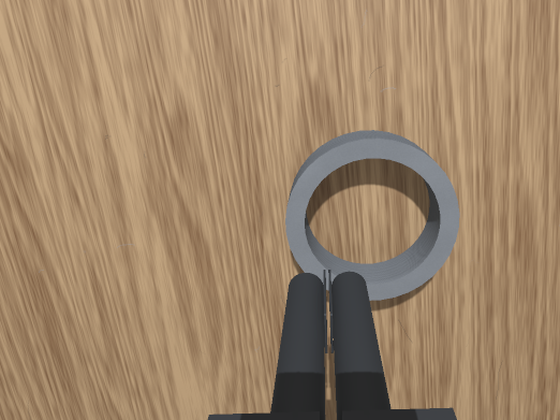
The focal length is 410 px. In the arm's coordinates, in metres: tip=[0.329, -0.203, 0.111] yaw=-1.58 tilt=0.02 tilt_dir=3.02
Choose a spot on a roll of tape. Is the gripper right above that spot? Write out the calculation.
Roll of tape: at (407, 262)
Spot straight below the gripper: (325, 182)
Gap right in the image ≈ 0.047 m
Gap up in the image ≈ -0.049 m
Image right, in the arm's axes = (cos(yaw), sin(yaw)) = (cos(-1.58), sin(-1.58)) = (-0.009, -1.000)
Image up, in the arm's axes = (-sin(yaw), cos(yaw)) = (1.000, -0.009)
Move = gap right × image right + gap up × image up = 0.047 × (-0.009, -1.000) + (-0.049) × (1.000, -0.009) = (-0.049, -0.047) m
Goal = tip + move = (0.329, -0.203) + (-0.049, -0.047) = (0.280, -0.250) m
Length of the move = √((-0.049)² + (-0.047)²) = 0.068 m
Lined up (within 0.02 m)? 0.068 ≥ 0.02, so no
